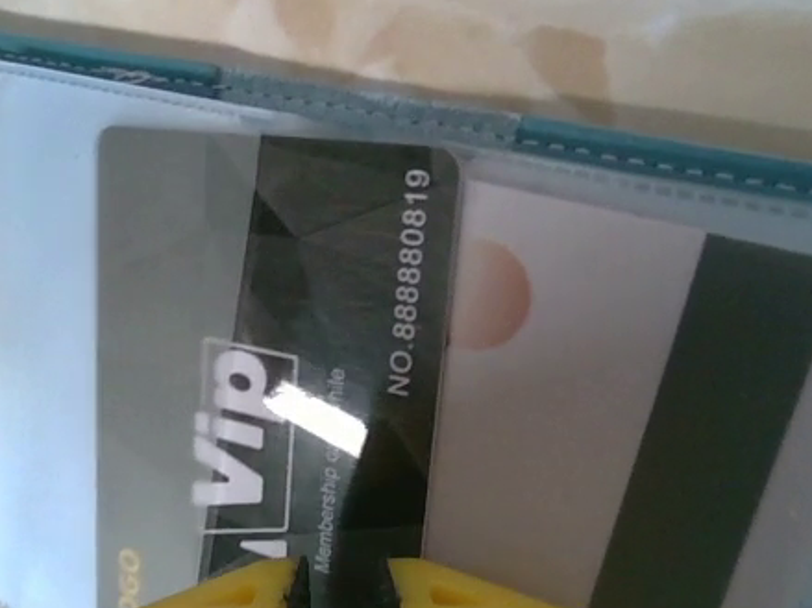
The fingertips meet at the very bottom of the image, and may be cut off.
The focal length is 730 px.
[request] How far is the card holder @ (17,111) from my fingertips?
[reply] 8.6 centimeters.
